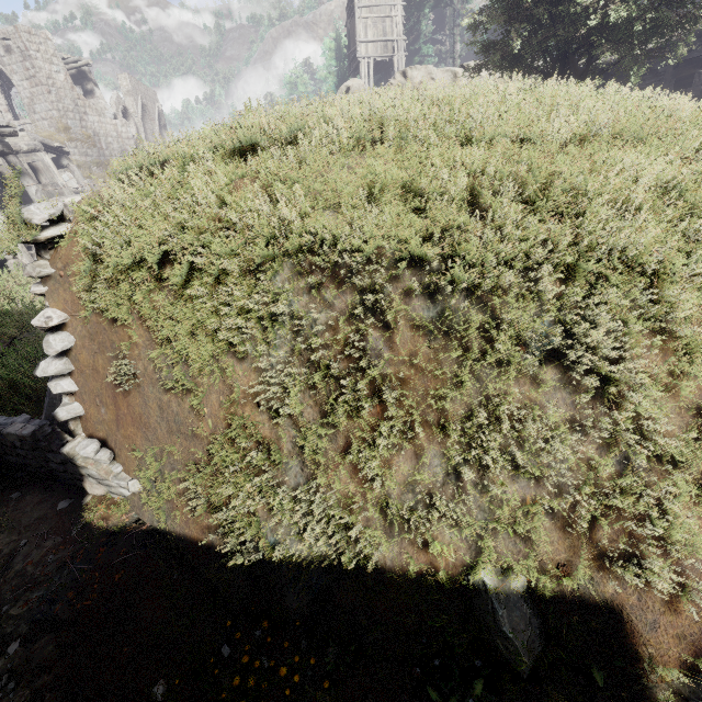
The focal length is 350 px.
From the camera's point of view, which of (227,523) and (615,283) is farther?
(227,523)

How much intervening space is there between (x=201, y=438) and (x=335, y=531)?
148 centimetres

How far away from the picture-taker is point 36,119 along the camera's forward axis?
22.2m

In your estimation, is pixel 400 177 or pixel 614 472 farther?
pixel 400 177

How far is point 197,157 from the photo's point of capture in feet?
10.7

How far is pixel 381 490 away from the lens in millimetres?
2578

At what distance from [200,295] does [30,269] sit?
6.55 feet

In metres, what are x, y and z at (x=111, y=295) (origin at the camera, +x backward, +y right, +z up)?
(-3.31, -2.26, 0.52)

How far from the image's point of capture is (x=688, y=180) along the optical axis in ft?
7.68

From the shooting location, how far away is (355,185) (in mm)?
2648

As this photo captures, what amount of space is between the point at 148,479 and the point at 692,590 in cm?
433

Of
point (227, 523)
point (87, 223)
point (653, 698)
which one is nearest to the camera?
point (653, 698)

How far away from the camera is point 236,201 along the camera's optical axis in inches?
109

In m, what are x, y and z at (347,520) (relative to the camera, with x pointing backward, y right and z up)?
(-2.53, -0.03, -1.22)

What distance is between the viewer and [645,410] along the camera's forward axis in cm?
226

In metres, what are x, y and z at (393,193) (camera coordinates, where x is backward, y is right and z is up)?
(-2.61, 0.31, 1.17)

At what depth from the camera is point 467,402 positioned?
2.37 metres

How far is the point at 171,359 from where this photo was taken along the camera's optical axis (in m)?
3.23

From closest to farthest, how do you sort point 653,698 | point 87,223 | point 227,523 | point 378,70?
point 653,698 → point 227,523 → point 87,223 → point 378,70

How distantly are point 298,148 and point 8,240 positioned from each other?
3.02 metres

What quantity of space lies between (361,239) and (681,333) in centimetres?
218

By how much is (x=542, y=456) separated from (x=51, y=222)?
5.08m
